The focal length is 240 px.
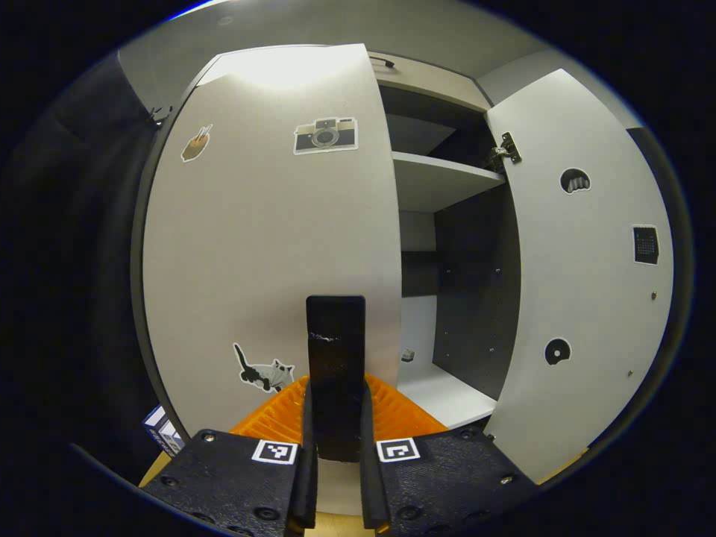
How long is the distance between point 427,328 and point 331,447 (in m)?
0.515

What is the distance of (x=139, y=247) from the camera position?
0.165 metres

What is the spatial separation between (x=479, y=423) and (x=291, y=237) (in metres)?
0.496

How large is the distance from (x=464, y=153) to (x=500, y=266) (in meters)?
0.261

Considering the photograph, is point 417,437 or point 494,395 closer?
point 417,437

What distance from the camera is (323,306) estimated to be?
0.118 meters

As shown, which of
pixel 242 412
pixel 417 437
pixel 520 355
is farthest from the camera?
pixel 520 355

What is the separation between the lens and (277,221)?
0.166m

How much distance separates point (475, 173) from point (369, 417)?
0.369 metres

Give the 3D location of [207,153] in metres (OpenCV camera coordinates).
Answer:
(-0.144, -0.131, 0.174)

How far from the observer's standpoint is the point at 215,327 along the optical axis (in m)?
0.166

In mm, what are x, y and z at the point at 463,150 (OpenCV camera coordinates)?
(220, -270, 395)

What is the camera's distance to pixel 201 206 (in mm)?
171

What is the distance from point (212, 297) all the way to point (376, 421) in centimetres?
15.9

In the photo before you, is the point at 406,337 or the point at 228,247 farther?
the point at 406,337

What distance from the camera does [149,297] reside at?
6.60 inches

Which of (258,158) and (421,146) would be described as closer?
(258,158)

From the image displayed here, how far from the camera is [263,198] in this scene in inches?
6.61

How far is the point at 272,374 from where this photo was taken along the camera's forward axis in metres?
0.160

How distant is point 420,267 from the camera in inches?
22.58

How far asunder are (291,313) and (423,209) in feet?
1.558

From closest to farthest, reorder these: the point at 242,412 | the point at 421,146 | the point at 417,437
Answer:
1. the point at 417,437
2. the point at 242,412
3. the point at 421,146

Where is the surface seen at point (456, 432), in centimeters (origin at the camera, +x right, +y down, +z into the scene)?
(3.9, 6.8, 6.3)
